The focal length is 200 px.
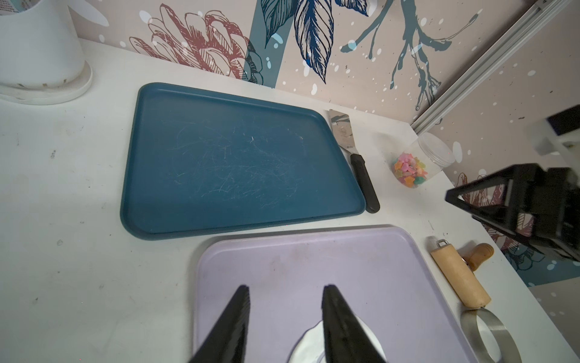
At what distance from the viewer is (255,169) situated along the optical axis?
1.118 feet

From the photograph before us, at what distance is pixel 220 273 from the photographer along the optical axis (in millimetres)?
238

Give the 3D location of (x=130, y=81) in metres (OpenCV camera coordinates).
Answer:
(-0.268, -0.154, 0.351)

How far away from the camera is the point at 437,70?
2.065 feet

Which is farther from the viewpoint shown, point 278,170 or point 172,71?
point 172,71

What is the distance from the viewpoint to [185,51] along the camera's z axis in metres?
0.42

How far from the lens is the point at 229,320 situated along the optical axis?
0.234ft

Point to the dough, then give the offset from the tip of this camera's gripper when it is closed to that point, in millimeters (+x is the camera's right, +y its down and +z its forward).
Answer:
(305,346), offset (22, 127, 134)

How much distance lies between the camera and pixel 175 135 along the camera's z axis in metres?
0.32

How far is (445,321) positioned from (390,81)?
0.57 metres

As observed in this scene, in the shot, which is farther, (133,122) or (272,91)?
(272,91)

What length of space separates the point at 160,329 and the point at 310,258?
0.19m

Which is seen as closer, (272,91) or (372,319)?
(372,319)

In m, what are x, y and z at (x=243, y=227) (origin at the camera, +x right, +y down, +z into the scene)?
(-0.058, 0.063, 0.276)

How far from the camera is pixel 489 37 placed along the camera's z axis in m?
0.58

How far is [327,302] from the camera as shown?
91mm

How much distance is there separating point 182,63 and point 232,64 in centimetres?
10.4

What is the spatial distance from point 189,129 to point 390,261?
0.40 meters
